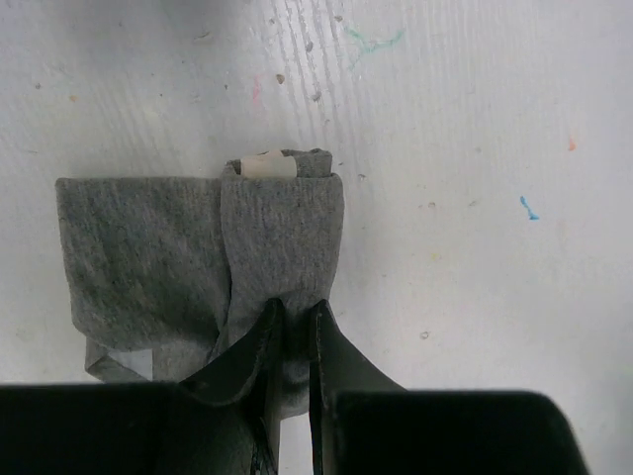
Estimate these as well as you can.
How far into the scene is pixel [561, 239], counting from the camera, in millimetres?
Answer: 198
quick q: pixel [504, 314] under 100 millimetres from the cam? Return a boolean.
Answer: False
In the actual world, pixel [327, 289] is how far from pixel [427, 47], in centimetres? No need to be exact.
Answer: 10
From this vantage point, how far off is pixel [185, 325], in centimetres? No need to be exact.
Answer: 14
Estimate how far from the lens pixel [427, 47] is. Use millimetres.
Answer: 154
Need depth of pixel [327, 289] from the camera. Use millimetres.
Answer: 140
